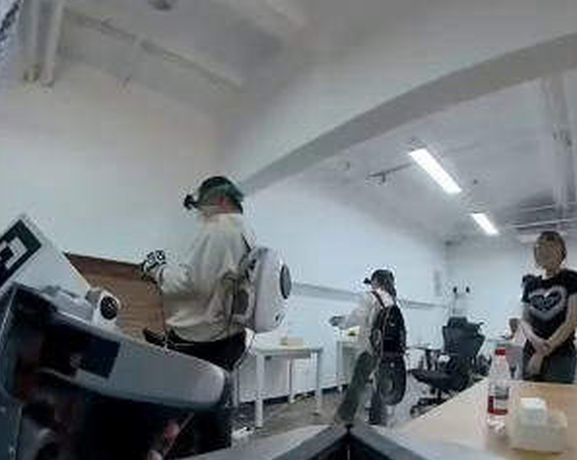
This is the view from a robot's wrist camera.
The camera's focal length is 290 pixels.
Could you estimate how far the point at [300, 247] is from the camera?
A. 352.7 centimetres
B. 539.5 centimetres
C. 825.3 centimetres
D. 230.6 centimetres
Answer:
A
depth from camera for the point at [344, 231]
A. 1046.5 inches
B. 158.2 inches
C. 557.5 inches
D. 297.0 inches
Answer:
B
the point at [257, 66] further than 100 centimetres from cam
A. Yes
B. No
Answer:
A
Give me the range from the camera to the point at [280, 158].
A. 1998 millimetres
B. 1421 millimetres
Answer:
A
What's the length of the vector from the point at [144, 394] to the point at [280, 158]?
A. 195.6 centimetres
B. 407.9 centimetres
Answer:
A
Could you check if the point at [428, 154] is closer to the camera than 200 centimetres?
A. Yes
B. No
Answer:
B
